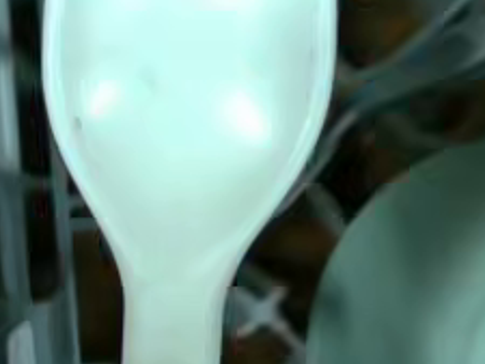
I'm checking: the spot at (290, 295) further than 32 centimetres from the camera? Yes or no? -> no
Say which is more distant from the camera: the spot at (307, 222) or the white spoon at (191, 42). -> the spot at (307, 222)
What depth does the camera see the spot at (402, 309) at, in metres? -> approximately 0.163 metres
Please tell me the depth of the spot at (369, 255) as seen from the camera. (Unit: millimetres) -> approximately 182 millimetres
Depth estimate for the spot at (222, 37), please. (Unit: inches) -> approximately 3.5 inches
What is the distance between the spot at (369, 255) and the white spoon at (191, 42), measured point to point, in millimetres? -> approximately 107 millimetres
